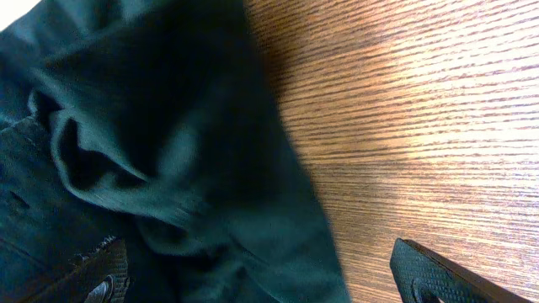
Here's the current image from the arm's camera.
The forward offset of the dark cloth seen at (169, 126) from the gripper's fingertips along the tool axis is 2.5 inches.
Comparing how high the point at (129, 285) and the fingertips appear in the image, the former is lower.
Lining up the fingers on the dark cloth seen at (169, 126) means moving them 2.0 inches to the left and 0.9 inches up.
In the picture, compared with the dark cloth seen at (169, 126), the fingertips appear lower.
